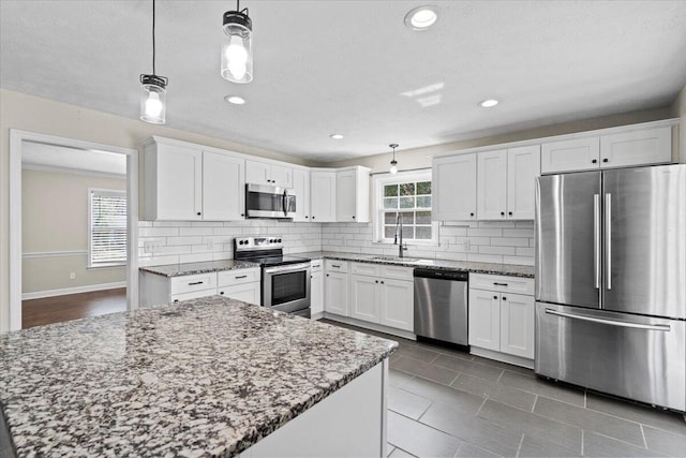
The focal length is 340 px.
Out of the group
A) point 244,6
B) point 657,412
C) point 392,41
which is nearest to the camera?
point 244,6

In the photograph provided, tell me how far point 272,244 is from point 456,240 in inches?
96.4

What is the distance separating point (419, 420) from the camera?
232 cm

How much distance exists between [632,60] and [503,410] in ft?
8.23

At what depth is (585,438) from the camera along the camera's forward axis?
6.93 ft

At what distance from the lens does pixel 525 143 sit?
11.0 feet

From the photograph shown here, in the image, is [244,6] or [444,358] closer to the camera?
[244,6]

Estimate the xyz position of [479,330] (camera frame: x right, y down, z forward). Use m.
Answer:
(1.37, 1.02, 3.39)

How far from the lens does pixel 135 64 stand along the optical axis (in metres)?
2.25

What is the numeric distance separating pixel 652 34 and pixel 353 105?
6.46 feet

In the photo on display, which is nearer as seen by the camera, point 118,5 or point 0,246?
point 118,5

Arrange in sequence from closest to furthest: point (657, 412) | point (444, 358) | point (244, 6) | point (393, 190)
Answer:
point (244, 6) < point (657, 412) < point (444, 358) < point (393, 190)

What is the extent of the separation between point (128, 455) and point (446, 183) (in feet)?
12.3

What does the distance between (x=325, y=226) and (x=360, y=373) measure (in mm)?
4565

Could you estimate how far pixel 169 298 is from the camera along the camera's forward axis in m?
3.07

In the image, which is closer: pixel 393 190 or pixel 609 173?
pixel 609 173

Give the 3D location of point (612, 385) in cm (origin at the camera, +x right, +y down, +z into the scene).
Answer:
(204, 118, 255)

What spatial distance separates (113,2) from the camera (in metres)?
1.64

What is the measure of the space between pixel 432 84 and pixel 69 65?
253 cm

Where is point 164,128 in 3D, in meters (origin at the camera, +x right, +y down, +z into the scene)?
(-1.94, -1.10, 3.67)

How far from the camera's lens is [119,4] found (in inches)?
65.1

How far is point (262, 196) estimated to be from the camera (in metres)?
4.19

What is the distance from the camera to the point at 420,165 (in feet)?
14.8
